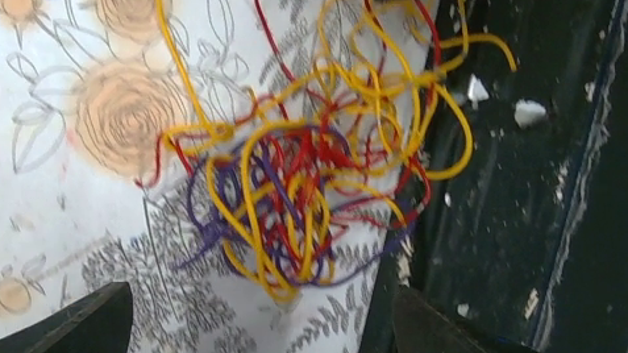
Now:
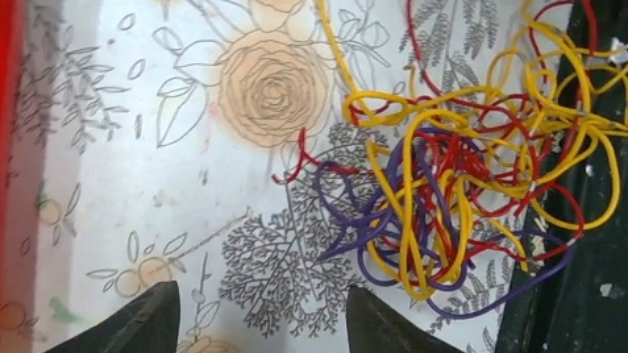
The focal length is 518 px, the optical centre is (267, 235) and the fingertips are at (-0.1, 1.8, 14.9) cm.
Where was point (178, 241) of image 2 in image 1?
[37, 264]
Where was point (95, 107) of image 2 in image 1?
out of view
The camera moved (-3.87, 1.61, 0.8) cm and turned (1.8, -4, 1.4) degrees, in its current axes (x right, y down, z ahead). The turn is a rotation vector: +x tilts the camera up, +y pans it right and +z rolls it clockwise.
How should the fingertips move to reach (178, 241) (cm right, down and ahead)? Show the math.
Match in image 1: (37, 264)
Lens distortion: small
Without the rotation = (37, 264) rotated by (-1.8, 4, -1.4) degrees = (80, 284)
Shift in x = 80 - 178 = -98 px
Pixels from centre = 80 - 267 = -187 px
Depth = (focal length · move right - pixels from centre · move ahead) / shift = (518 · (-3.87) - (-187) · 0.8) / (-98) = (-2004.66 - (-149.6)) / (-98) = -1855.06 / (-98) = 18.9 cm
Right of the camera = (x - centre x) · depth / focal length = (178 - 267) · 18.9 / 518 = -3.2 cm
Down from the camera = (y - centre y) · depth / focal length = (241 - 235) · 18.9 / 518 = 0.2 cm
From the fingertips = (right, down, depth) - fingertips = (-3.2, 0.2, 18.9) - (-0.1, 1.8, 14.9) = (-3.1, -1.6, 4.0) cm
Is that point where the fingertips would close? no
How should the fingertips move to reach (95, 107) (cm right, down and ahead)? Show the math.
Match in image 1: out of view, so can't triangulate
Depth ≈ 17.4 cm
Right of the camera = (x - centre x) · depth / focal length = (95 - 267) · 17.4 / 518 = -5.8 cm
Down from the camera = (y - centre y) · depth / focal length = (107 - 235) · 17.4 / 518 = -4.3 cm
From the fingertips = (right, down, depth) - fingertips = (-5.8, -4.3, 17.4) - (-0.1, 1.8, 14.9) = (-5.7, -6.1, 2.5) cm
Is that point where the fingertips would close? no
